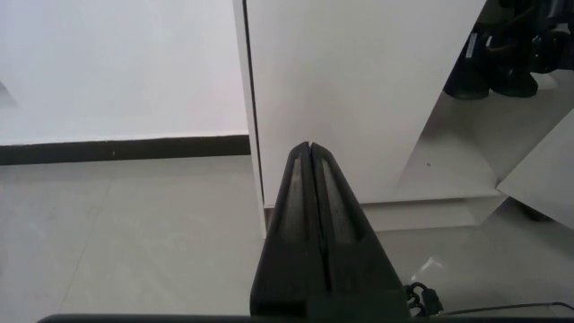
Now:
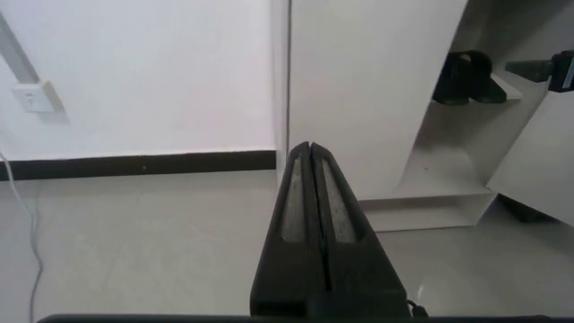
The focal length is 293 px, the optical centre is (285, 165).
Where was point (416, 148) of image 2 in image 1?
[420, 143]
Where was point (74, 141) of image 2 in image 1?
[28, 125]
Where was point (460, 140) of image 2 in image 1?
[473, 130]
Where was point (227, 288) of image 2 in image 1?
[197, 296]
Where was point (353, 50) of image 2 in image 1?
[335, 33]
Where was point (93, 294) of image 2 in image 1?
[52, 300]
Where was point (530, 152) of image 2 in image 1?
[560, 157]
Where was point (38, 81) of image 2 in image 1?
out of view
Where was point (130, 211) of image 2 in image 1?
[96, 204]
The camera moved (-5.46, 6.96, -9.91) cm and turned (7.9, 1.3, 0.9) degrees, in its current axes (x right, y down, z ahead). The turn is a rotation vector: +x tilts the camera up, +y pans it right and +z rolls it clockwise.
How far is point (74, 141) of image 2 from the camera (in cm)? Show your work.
In image 1: (28, 125)
Lens distortion: small
Corrected for the turn = (28, 125) rotated by (-7.9, -1.3, -0.9) degrees = (18, 169)
Parallax in x = 18 - 74 = -56 px
Pixels from centre = 18 - 285 = -267 px
Depth = (focal length × move right - pixels from centre × move ahead) / parallax = (293 × (-5.46) - (-267) × (-9.91)) / (-56) = (-1599.78 - 2645.97) / (-56) = -4245.75 / (-56) = 75.8 cm
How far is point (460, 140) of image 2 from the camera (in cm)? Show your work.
In image 1: (473, 130)
Lens distortion: small
Corrected for the turn = (473, 130) rotated by (-7.9, -1.3, -0.9) degrees = (462, 168)
Parallax in y = 168 - 140 = 28 px
Pixels from centre = 168 - 165 = 3 px
Depth = (focal length × move down - pixels from centre × move ahead) / parallax = (293 × 6.96 - 3 × (-9.91)) / 28 = (2039.28 - (-29.73)) / 28 = 2069.01 / 28 = 73.9 cm
